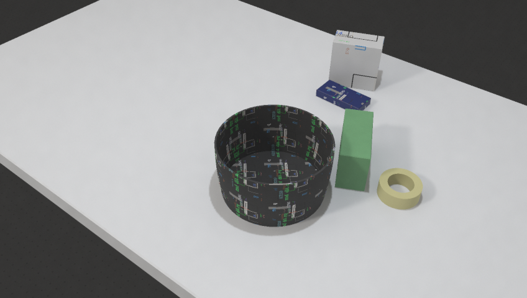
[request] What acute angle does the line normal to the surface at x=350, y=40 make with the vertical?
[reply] 1°.
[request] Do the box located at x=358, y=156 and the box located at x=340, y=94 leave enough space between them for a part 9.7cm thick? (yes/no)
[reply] No.
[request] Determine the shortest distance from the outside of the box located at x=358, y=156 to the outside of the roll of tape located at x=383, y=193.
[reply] 1.5cm.
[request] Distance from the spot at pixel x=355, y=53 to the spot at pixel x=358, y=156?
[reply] 21.7cm.
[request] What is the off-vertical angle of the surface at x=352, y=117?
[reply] 90°.
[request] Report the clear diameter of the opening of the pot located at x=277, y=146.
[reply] 13.4cm.
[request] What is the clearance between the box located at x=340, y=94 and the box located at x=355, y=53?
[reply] 0.4cm.
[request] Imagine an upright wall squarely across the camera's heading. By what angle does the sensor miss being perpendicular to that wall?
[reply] 48°.
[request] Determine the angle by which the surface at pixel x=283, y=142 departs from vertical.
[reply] 6°.
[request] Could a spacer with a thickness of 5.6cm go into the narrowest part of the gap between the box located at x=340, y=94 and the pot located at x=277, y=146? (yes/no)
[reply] Yes.
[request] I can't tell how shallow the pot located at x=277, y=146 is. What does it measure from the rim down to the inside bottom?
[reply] 7.3cm.
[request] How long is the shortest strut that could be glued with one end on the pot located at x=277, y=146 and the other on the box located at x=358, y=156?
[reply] 0.8cm.
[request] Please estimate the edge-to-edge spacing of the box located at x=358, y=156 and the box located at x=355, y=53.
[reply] 12.5cm.
